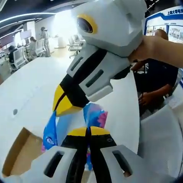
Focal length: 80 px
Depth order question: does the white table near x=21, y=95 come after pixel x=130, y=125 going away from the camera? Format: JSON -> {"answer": true}
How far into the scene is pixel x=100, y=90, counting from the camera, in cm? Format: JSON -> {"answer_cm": 9.0}
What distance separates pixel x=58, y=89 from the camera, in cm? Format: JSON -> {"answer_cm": 11.9}
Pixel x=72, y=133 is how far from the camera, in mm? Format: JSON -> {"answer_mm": 83}
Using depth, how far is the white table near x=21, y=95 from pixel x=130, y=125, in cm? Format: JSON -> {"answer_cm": 62.0}
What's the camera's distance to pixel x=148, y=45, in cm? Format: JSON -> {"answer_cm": 7.5}
